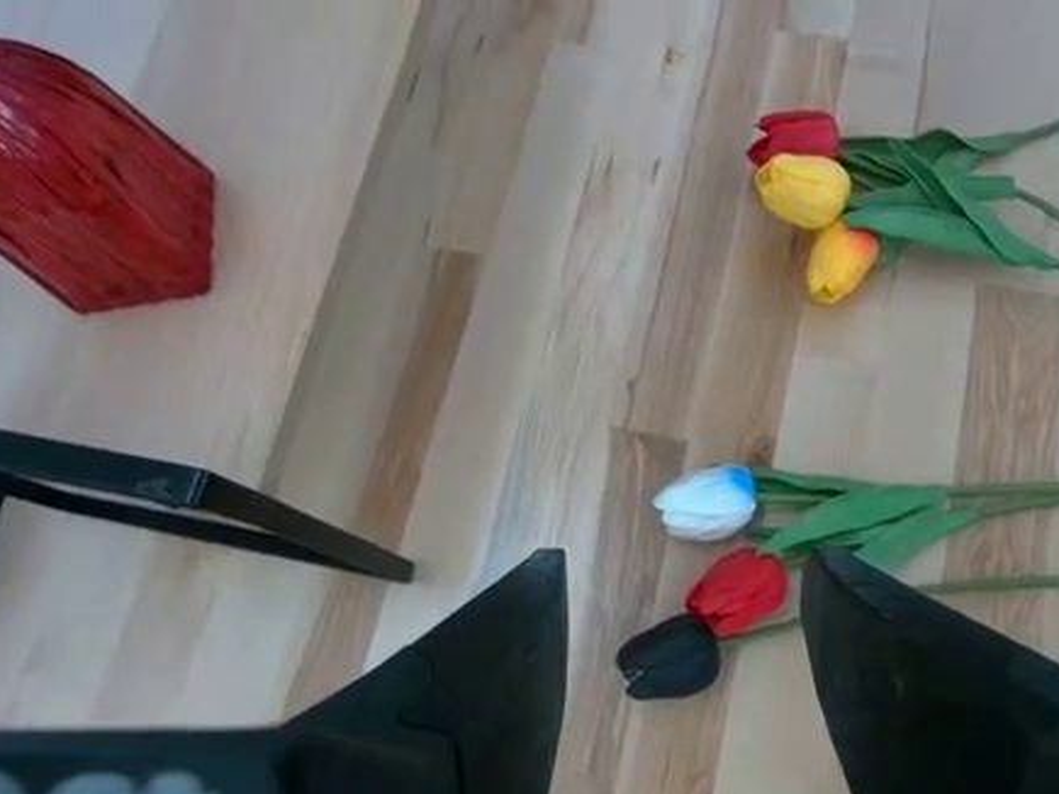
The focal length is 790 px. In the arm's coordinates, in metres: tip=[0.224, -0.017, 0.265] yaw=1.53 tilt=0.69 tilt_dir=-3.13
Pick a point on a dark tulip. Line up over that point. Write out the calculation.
Dark tulip: at (668, 658)
Going straight down, the gripper lands at: (671, 681)
Offset right in the picture ~ 0.000 m
Offset up in the picture ~ 0.009 m
Picture right, in the arm's axes = (cos(yaw), sin(yaw)) = (cos(1.53), sin(1.53)) = (0.041, 0.999)
Picture up, in the arm's axes = (-sin(yaw), cos(yaw)) = (-0.999, 0.041)
Move = offset right * picture right + offset up * picture up = 0.000 * (0.041, 0.999) + 0.009 * (-0.999, 0.041) = (-0.009, 0.000) m
Goal = tip + move = (0.224, -0.017) + (-0.009, 0.000) = (0.215, -0.017) m
Distance to move = sqrt((-0.009)**2 + 0.000**2) = 0.009 m
Already lined up (within 0.02 m)? 0.009 < 0.02, so yes
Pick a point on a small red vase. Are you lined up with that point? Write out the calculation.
Small red vase: at (40, 159)
Going straight down, the gripper lands at: (671, 681)
Offset right in the picture ~ -0.183 m
Offset up in the picture ~ 0.137 m
Picture right, in the arm's axes = (cos(yaw), sin(yaw)) = (cos(1.53), sin(1.53)) = (0.041, 0.999)
Picture up, in the arm's axes = (-sin(yaw), cos(yaw)) = (-0.999, 0.041)
Move = offset right * picture right + offset up * picture up = -0.183 * (0.041, 0.999) + 0.137 * (-0.999, 0.041) = (-0.144, -0.177) m
Goal = tip + move = (0.224, -0.017) + (-0.144, -0.177) = (0.080, -0.194) m
Distance to move = sqrt((-0.144)**2 + (-0.177)**2) = 0.228 m
Lined up (within 0.02 m)? 0.228 >= 0.02, so no
